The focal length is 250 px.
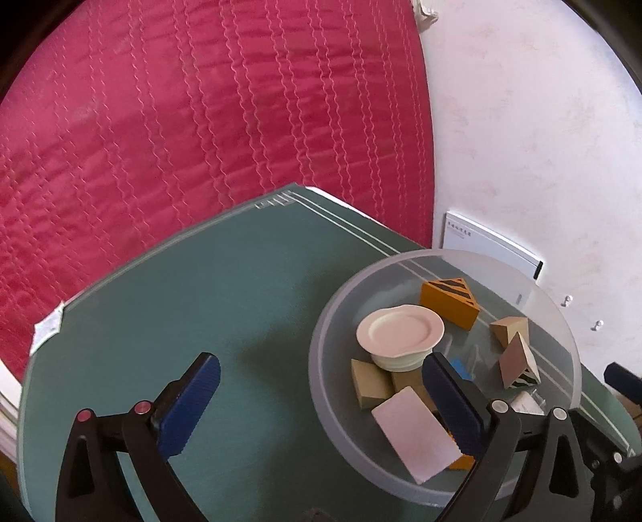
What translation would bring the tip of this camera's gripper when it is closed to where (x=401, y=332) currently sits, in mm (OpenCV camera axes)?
(55, -1, 29)

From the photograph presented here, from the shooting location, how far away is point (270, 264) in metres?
0.301

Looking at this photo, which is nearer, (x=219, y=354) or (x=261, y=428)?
(x=261, y=428)

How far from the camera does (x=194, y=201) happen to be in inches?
17.97

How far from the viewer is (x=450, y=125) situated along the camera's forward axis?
1.955 ft

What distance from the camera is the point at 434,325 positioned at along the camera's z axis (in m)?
0.154

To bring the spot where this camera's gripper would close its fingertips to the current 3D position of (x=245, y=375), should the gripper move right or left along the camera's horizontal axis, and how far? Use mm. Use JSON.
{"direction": "left", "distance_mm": 61}

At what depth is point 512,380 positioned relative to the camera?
0.126 m

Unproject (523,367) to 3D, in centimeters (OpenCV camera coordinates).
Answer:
(13.6, 5.7, 11.7)

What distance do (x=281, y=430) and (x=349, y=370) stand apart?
0.211ft

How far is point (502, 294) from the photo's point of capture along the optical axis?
0.650 ft

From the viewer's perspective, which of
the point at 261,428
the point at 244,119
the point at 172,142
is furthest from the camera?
the point at 244,119

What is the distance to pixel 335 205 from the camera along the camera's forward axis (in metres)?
0.410

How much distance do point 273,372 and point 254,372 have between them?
0.68 inches

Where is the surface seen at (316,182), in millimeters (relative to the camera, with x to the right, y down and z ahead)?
(-12, -241, 568)

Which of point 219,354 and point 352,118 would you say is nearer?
point 219,354

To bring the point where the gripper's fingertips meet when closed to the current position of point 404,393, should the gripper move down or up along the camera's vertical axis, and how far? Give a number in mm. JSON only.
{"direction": "down", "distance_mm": 29}

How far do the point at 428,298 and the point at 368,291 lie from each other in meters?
0.055

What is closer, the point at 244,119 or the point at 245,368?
the point at 245,368

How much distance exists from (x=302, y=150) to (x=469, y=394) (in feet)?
1.872

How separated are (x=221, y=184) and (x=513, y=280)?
1.748 feet

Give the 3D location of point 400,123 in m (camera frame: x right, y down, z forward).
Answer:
(0.228, -0.458, 0.579)

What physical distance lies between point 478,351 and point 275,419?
0.162 m

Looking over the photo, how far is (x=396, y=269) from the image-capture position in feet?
0.736

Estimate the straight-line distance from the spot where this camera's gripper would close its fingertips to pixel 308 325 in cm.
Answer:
8.8

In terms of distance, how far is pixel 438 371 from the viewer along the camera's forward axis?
8.7 centimetres

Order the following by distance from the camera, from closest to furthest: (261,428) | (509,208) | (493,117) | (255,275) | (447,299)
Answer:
(261,428) → (447,299) → (255,275) → (493,117) → (509,208)
